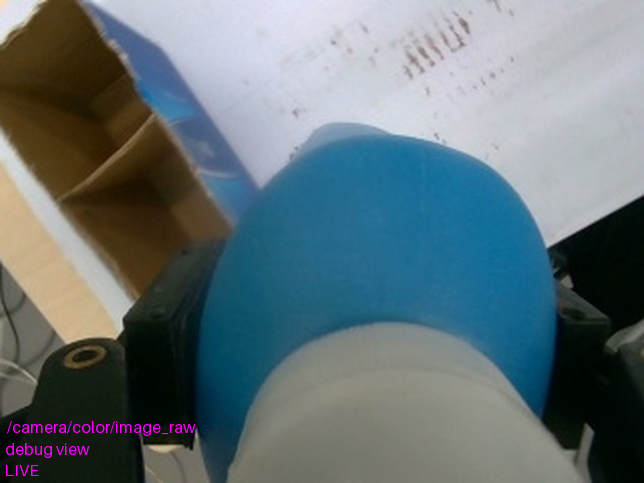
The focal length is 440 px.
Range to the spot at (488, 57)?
43.1 centimetres
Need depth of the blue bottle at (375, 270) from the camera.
6.8 centimetres
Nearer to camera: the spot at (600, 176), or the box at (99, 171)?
the box at (99, 171)
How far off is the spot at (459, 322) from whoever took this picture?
6.7 centimetres
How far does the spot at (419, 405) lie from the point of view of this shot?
4.7 centimetres
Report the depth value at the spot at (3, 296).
120.5 centimetres
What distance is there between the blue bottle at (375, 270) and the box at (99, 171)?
28.6 centimetres
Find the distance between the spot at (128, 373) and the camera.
6.6 centimetres
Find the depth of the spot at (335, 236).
7.0 centimetres
